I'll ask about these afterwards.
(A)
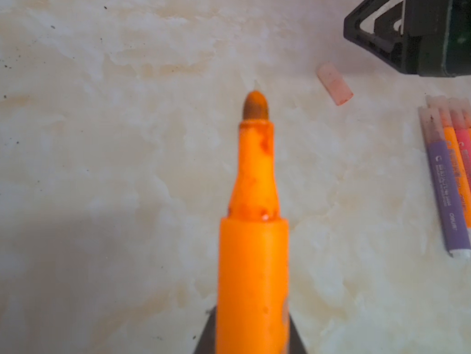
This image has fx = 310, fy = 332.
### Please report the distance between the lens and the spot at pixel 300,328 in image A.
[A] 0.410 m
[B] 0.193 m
[B] 0.193 m

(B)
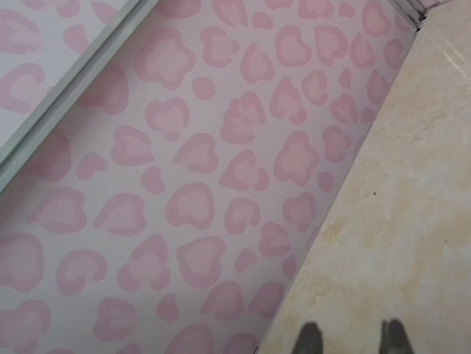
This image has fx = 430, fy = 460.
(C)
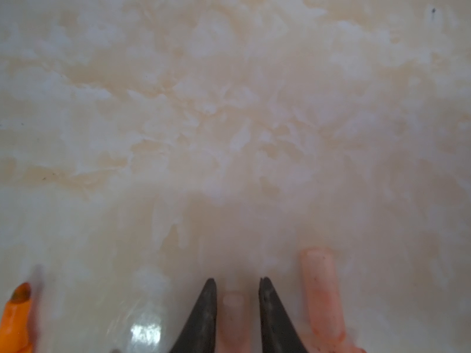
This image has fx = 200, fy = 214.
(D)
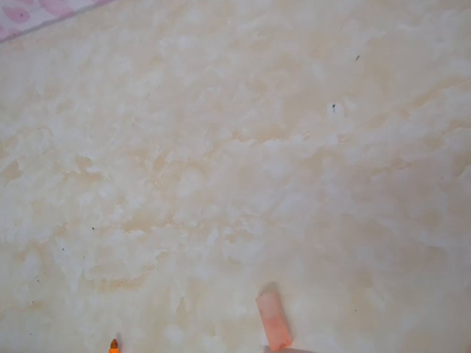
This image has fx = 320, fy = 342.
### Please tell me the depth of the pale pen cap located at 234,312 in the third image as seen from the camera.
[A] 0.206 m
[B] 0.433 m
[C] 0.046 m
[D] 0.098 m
[D] 0.098 m

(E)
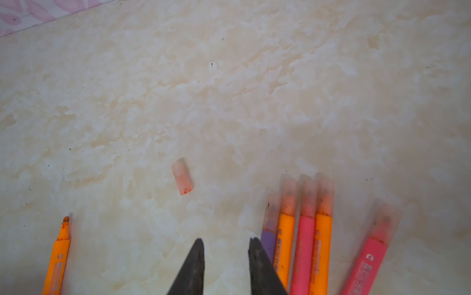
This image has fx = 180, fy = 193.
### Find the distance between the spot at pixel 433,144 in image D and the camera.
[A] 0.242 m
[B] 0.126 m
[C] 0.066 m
[A] 0.242 m

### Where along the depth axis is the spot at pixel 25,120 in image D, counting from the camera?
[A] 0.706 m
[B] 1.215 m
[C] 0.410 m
[C] 0.410 m

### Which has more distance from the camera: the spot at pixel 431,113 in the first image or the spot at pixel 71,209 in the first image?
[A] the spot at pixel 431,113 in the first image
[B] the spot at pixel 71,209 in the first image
[A] the spot at pixel 431,113 in the first image

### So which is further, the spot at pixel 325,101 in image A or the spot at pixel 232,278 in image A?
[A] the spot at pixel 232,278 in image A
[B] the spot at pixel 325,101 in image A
[B] the spot at pixel 325,101 in image A

